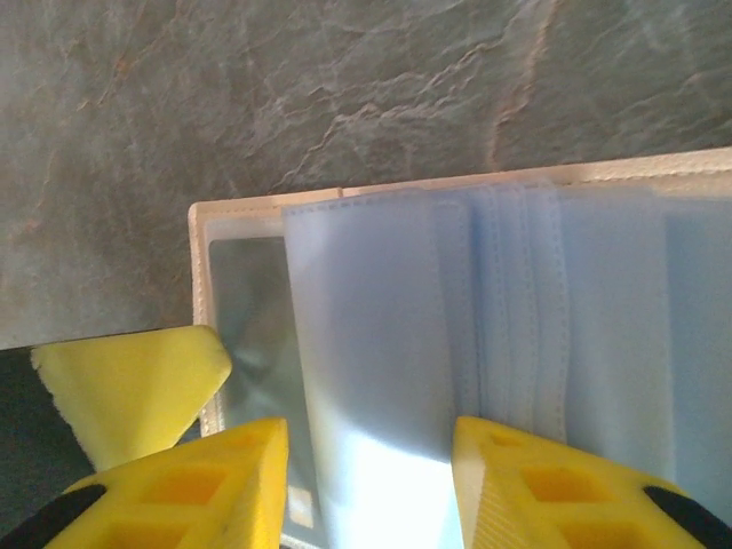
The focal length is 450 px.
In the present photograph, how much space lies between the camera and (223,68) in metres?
0.135

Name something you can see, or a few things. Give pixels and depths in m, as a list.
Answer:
- grey rectangle (246, 331): 0.129 m
- card holder (458, 297): 0.084 m

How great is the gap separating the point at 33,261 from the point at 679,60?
34.0cm

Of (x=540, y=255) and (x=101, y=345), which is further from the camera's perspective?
(x=101, y=345)

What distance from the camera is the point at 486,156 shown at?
87 mm

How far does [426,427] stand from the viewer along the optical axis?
0.296 ft

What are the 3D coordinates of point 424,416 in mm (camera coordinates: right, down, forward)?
(11, 29, 90)

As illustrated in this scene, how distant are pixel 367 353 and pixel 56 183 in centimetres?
23.2

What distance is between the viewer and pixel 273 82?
0.122m

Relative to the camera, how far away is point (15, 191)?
0.945 ft

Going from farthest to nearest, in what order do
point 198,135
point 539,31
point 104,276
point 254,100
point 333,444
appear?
point 104,276, point 198,135, point 254,100, point 333,444, point 539,31

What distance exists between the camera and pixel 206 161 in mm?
147

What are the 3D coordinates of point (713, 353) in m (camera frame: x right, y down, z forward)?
(0.051, 0.012, 0.066)

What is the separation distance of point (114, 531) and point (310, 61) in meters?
0.105

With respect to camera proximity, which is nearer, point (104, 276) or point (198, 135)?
point (198, 135)

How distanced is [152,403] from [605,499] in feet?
0.298

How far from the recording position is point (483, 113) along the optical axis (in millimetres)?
86

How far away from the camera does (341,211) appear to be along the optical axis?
0.091 m
